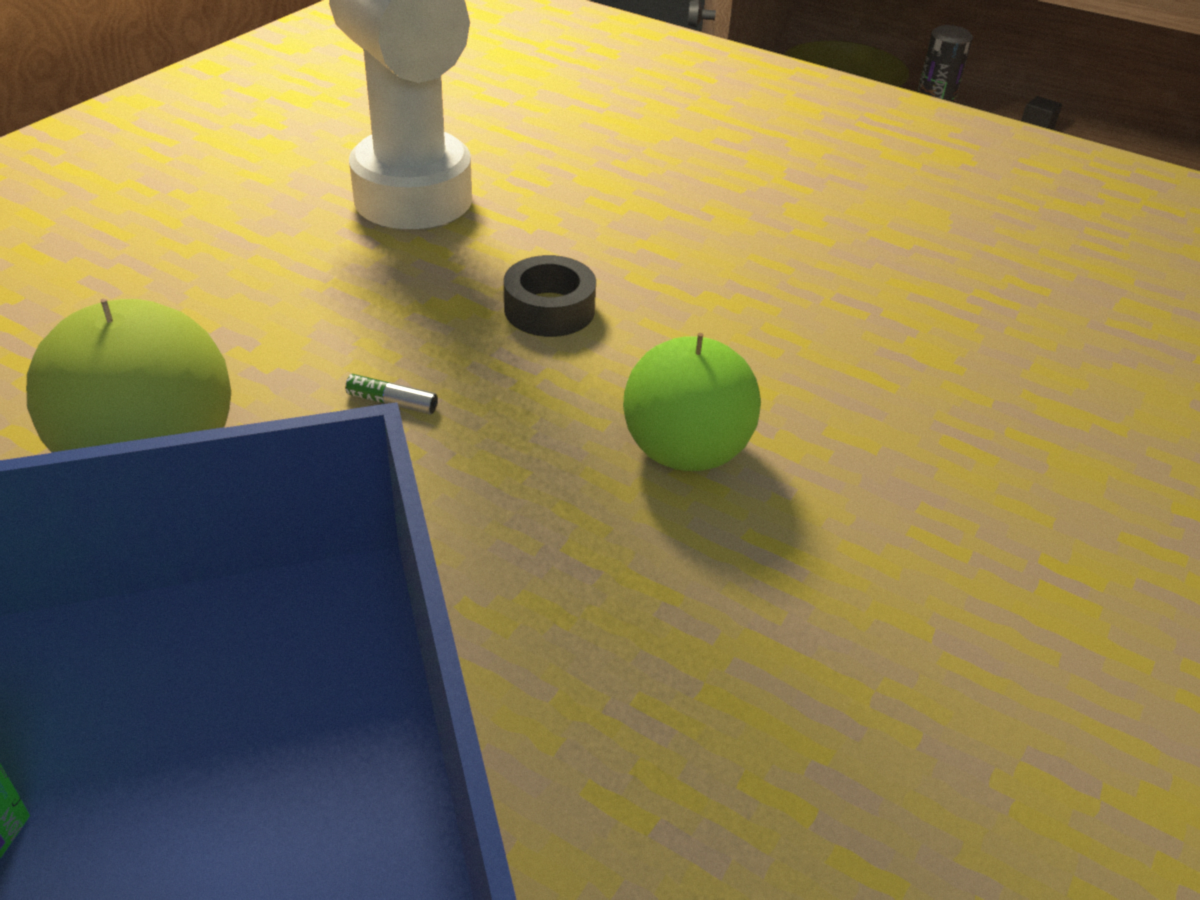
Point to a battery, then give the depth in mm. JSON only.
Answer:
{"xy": [391, 393], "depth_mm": 531}

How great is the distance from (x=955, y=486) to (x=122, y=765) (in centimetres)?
36.3

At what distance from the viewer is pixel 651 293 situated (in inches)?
24.35

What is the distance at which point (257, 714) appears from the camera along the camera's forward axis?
15.87 inches

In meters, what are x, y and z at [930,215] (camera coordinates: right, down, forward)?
(0.205, -0.146, 0.695)

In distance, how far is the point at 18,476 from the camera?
391 millimetres

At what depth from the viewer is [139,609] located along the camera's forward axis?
436 millimetres

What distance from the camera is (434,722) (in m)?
0.40

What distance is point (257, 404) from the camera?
53.5 cm

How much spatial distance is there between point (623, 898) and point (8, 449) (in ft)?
1.12

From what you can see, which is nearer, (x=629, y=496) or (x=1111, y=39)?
(x=629, y=496)

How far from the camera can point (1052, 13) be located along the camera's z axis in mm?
1566

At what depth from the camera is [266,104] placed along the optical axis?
0.77 metres

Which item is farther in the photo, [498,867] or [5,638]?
[5,638]

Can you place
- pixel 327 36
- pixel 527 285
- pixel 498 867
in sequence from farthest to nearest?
1. pixel 327 36
2. pixel 527 285
3. pixel 498 867

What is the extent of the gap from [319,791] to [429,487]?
154 mm

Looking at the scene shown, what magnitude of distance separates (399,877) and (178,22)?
29.36 inches

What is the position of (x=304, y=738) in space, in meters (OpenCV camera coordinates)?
(-0.105, 0.102, 0.397)
